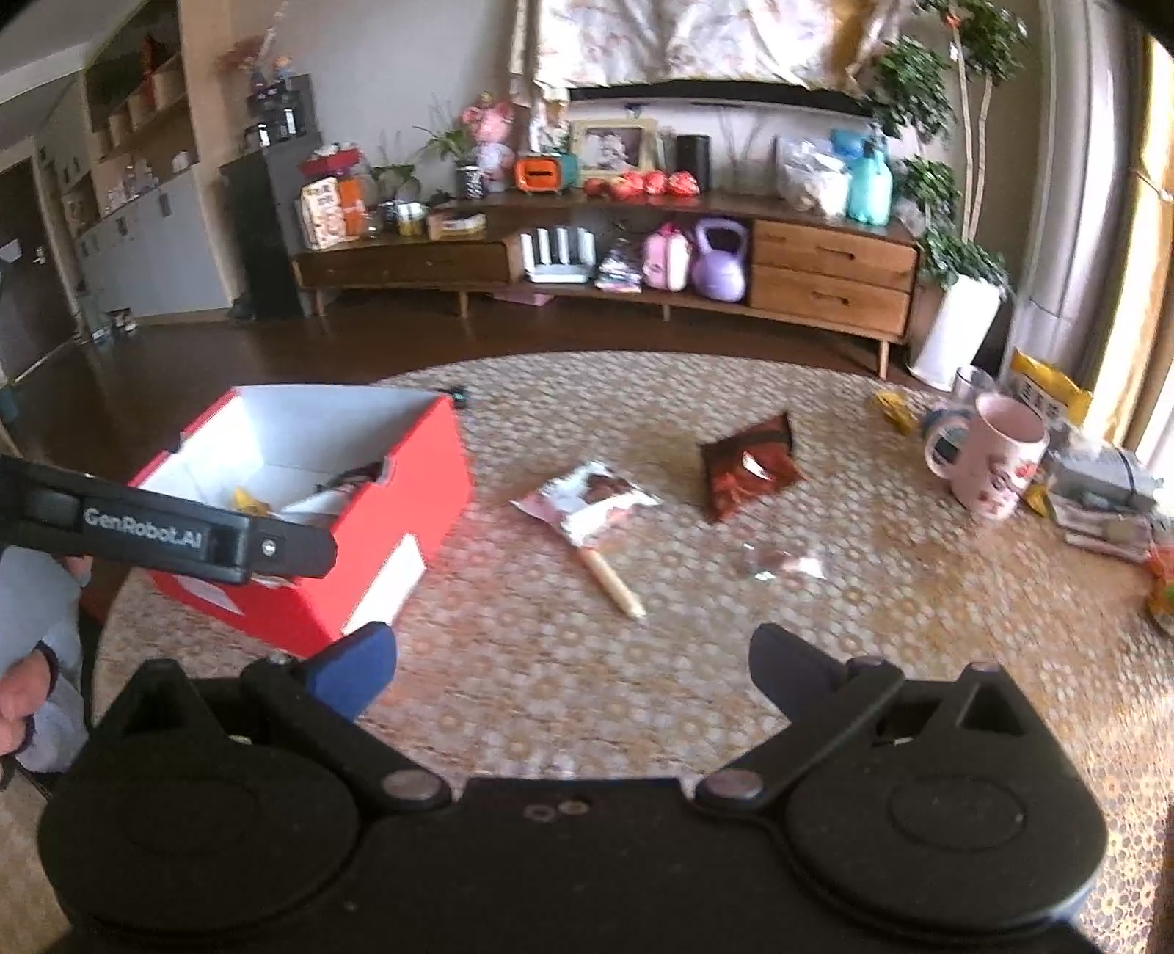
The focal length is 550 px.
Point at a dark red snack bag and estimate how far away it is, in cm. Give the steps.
Location: (752, 465)
Edge pixels: (735, 434), (760, 497)
Size in the image = √((760 - 735)² + (497 - 434)²) = 68 px
Real size ≈ 5.7 cm
Depth = focal length × real size / size in the image = 550 × 5.7 / 68 = 46.1 cm
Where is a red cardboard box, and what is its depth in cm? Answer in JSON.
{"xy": [275, 442], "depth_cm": 53.5}
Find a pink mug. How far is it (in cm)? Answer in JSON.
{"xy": [1000, 455], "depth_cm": 37.5}
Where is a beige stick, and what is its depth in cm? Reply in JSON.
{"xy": [593, 558], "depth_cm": 42.0}
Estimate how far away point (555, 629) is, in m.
0.38
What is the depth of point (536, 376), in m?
0.66
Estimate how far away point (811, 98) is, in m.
1.25
